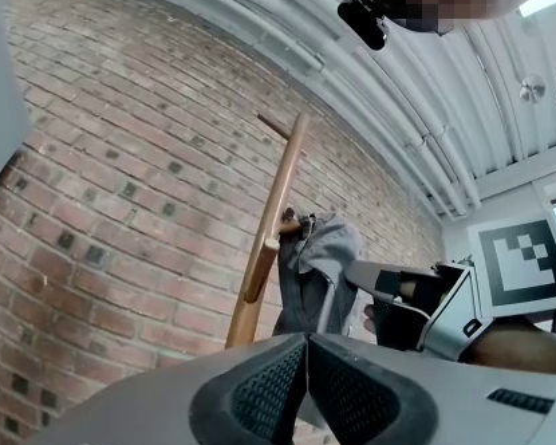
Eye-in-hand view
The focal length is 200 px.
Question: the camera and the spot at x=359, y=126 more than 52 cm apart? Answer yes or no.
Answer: Yes.

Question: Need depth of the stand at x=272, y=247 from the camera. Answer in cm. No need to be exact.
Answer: 18 cm.

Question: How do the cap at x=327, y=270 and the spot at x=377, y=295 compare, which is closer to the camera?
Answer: The spot at x=377, y=295.

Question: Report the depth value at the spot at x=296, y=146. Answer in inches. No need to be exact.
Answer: 15 in.

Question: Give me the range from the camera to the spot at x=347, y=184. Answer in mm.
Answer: 981 mm.

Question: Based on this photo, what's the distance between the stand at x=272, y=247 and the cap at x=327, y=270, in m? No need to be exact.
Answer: 0.07 m.

